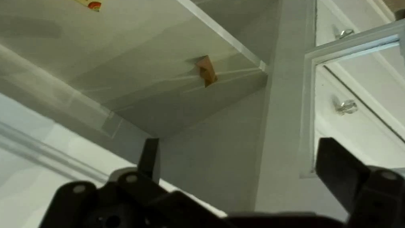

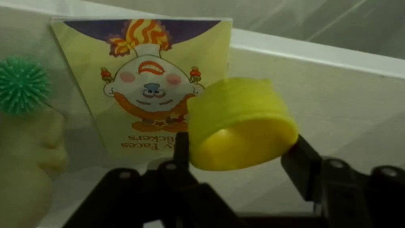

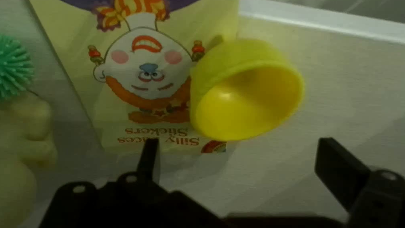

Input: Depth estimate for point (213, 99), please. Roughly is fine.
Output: Depth: 17 cm.
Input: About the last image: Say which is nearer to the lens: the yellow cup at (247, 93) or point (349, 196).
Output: Point (349, 196) is closer.
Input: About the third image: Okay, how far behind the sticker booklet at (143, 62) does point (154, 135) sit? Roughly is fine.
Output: Looks like 6 cm.
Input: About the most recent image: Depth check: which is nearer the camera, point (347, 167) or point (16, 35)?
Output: Pretty sure it's point (347, 167).
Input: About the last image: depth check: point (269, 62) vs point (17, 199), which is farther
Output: My answer is point (17, 199).
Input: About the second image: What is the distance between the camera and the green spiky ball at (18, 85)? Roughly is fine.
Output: I'd say 17 cm.
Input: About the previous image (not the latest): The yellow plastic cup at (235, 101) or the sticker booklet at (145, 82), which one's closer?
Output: It looks like the yellow plastic cup is nearer.
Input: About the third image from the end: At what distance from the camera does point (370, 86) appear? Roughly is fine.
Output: Roughly 69 cm.
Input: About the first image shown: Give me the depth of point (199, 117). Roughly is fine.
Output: That's 71 cm.
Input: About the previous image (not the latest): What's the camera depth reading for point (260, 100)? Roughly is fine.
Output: 14 cm from the camera.
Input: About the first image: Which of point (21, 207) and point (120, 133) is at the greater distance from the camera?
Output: Point (120, 133) is the farther one.
